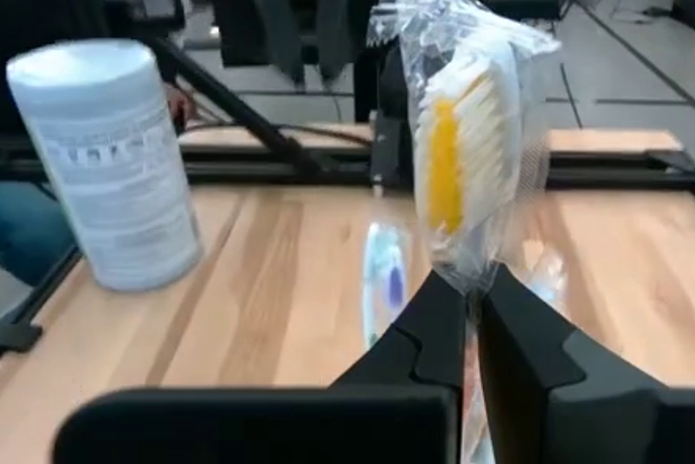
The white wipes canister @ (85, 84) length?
About 23.0 centimetres.
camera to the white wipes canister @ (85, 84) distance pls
About 38.8 centimetres.
